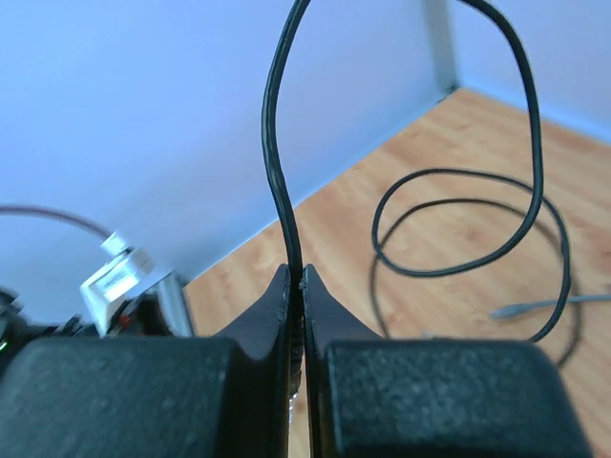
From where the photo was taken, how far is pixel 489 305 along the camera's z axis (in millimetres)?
476

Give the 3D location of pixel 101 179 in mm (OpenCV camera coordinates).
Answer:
(-341, -81, 627)

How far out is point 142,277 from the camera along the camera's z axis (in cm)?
32.0

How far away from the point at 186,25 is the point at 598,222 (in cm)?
64.5

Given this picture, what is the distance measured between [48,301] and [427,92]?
2.952ft

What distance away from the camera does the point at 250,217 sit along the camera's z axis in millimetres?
800

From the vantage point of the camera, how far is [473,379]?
3.2 cm

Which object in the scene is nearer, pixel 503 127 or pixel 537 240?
pixel 537 240

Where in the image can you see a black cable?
(274, 161)

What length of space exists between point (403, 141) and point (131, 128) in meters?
0.503

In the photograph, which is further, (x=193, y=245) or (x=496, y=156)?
(x=193, y=245)

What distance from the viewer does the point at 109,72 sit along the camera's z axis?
545mm

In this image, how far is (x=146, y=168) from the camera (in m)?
0.651

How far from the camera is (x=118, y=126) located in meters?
0.592

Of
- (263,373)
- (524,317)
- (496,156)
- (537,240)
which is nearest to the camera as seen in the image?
(263,373)

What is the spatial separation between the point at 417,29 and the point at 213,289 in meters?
0.651

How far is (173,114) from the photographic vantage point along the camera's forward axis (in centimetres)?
62.0

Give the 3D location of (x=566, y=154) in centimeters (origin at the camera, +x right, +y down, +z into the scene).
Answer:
(41.1, -11.3, 56.5)
